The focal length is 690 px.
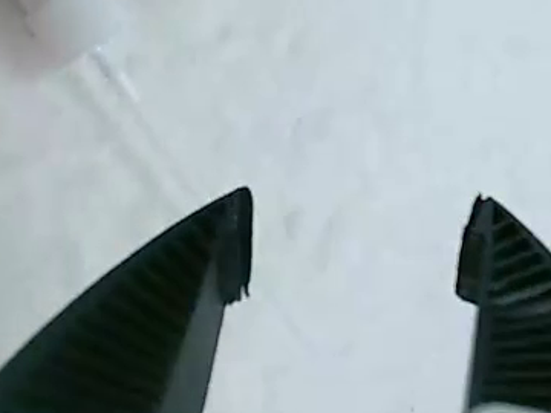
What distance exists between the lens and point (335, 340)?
259mm

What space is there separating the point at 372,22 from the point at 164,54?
3.35 inches

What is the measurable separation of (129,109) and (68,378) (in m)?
0.140

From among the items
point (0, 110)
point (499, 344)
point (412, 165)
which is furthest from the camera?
point (412, 165)

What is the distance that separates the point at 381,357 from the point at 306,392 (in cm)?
3.4

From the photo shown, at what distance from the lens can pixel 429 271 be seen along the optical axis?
0.276 metres

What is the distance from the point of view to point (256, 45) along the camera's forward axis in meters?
0.239

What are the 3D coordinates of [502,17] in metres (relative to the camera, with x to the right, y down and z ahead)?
(0.098, -0.082, 0.290)

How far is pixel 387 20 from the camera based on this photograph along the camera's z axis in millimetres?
264

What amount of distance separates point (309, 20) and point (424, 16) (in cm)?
5.4

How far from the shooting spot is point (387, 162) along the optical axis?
0.873ft

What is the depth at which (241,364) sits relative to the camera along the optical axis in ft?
0.791

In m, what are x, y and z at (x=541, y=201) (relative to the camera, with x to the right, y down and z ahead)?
(0.117, -0.002, 0.302)

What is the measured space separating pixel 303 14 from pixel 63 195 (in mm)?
106

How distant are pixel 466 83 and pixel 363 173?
0.064 meters

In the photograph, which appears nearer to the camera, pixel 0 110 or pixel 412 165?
pixel 0 110

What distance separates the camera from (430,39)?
0.899ft

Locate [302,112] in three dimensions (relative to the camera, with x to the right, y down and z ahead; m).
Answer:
(0.010, -0.034, 0.248)

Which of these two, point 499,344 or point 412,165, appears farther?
point 412,165

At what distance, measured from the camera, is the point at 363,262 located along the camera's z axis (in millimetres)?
262

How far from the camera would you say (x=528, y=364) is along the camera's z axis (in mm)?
92

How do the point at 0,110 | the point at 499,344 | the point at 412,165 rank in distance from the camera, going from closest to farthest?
the point at 499,344 < the point at 0,110 < the point at 412,165
